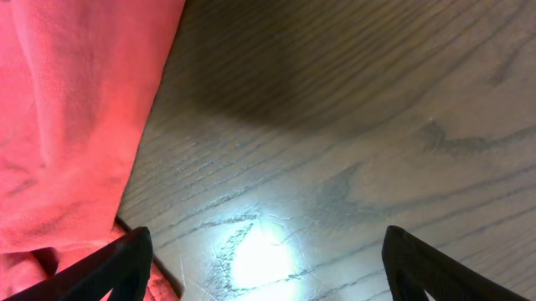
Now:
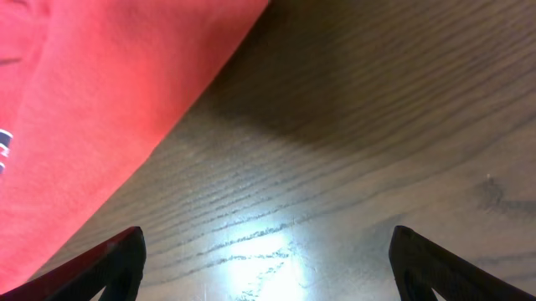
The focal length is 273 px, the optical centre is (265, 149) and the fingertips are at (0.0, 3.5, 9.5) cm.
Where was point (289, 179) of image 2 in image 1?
[247, 142]
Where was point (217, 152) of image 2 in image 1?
[175, 124]
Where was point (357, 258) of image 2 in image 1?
[321, 211]
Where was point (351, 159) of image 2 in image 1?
[304, 117]
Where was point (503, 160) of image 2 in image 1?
[442, 102]
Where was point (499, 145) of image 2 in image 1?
[437, 89]
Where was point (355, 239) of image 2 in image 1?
[317, 192]
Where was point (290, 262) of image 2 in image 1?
[258, 222]
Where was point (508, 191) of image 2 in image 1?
[449, 130]
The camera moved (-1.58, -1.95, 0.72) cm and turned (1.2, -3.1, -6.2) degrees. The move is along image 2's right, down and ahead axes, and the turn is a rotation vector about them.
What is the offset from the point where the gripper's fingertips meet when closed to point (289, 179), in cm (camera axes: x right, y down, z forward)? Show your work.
Match in image 1: (247, 142)
Lens distortion: small
Without the rotation = (247, 142) rotated by (-1.2, 3.1, 6.2) degrees = (262, 147)
Shift in y = 147 - 179 = -32 px
Pixels from centre = 147 - 149 = -2 px
Depth = (focal length · move down - pixels from centre · move ahead) / shift = (273 · (-1.95) - (-2) · 0.72) / (-32) = (-532.35 - (-1.44)) / (-32) = -530.91 / (-32) = 16.6 cm
Right of the camera = (x - centre x) · depth / focal length = (289 - 265) · 16.6 / 273 = 1.5 cm
Down from the camera = (y - centre y) · depth / focal length = (179 - 149) · 16.6 / 273 = 1.8 cm
Offset = (right, down, depth) - fingertips = (1.5, 1.8, 16.6) - (0.0, 3.5, 9.5) = (1.5, -1.7, 7.1) cm
Would closing now pinch that exact spot? no
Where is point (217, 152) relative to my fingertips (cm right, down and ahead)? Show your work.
Match in image 1: (175, 124)
Lens distortion: small
Without the rotation = (175, 124) rotated by (-1.2, 3.1, 6.2) degrees = (194, 121)
Shift in y = 121 - 152 = -31 px
Pixels from centre = 121 - 149 = -28 px
Depth = (focal length · move down - pixels from centre · move ahead) / shift = (273 · (-1.95) - (-28) · 0.72) / (-31) = (-532.35 - (-20.16)) / (-31) = -512.19 / (-31) = 16.5 cm
Right of the camera = (x - centre x) · depth / focal length = (217 - 265) · 16.5 / 273 = -2.9 cm
Down from the camera = (y - centre y) · depth / focal length = (152 - 149) · 16.5 / 273 = 0.2 cm
Offset = (right, down, depth) - fingertips = (-2.9, 0.2, 16.5) - (0.0, 3.5, 9.5) = (-2.9, -3.3, 7.0) cm
Would closing now pinch that exact spot? no
